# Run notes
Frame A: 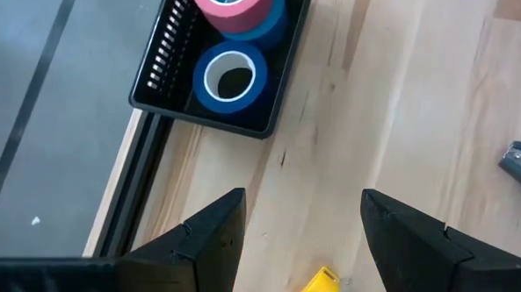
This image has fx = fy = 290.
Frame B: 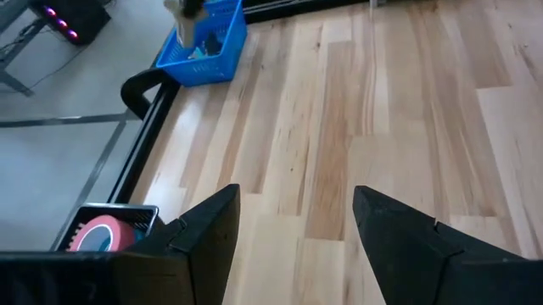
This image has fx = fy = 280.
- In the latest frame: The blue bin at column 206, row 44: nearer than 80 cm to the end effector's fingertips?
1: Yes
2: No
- 1
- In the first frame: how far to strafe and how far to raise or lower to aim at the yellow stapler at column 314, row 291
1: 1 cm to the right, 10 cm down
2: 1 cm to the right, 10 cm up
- 1
